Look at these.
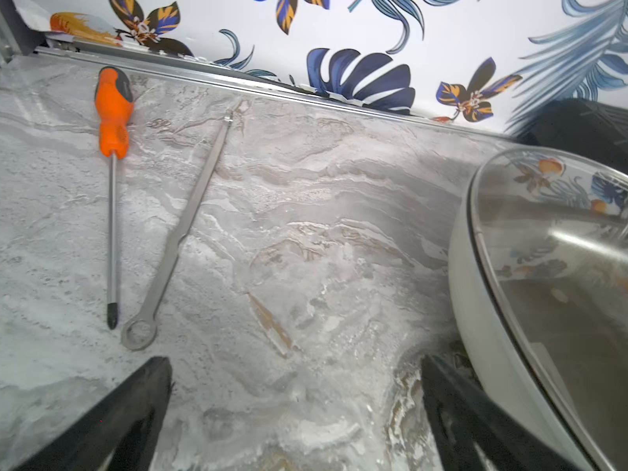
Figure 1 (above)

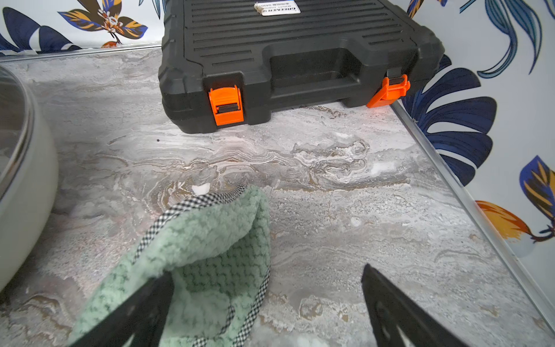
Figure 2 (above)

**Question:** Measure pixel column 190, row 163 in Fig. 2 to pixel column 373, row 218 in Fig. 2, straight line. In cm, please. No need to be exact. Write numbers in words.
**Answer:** twenty-two centimetres

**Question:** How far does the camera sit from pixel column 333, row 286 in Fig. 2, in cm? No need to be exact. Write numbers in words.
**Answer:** eighteen centimetres

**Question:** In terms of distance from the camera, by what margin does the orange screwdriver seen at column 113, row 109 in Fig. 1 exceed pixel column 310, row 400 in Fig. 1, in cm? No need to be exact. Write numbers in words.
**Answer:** six centimetres

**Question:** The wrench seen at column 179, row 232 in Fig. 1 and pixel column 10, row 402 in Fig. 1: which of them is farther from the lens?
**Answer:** the wrench seen at column 179, row 232 in Fig. 1

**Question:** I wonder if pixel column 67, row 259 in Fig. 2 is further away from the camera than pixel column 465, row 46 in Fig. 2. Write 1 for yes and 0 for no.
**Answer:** 0

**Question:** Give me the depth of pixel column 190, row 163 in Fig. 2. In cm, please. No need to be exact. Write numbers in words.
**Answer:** twenty-five centimetres

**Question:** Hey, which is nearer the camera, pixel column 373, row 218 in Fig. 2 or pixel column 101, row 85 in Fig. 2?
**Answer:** pixel column 373, row 218 in Fig. 2

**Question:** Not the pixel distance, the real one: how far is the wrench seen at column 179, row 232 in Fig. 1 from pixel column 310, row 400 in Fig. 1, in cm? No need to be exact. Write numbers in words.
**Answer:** fifteen centimetres

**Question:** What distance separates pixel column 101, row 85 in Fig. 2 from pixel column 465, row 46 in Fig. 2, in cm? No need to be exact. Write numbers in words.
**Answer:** fifty-four centimetres

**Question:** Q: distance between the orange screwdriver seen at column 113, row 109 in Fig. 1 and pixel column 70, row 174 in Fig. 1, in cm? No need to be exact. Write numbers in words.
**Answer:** seven centimetres

